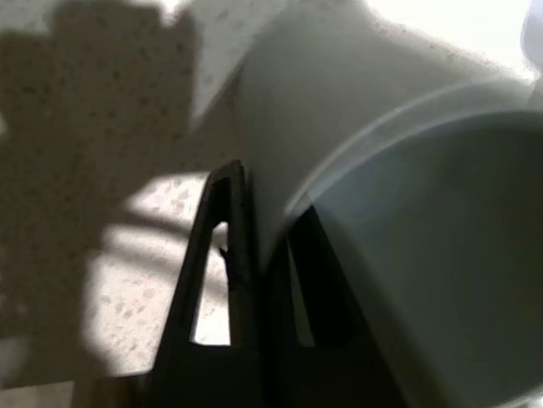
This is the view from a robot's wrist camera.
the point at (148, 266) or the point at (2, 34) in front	The point at (2, 34)
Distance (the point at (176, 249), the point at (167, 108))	6.2 cm
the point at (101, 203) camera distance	20.8 cm
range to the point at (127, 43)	17.9 cm
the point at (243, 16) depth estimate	18.2 cm
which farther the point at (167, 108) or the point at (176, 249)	The point at (176, 249)
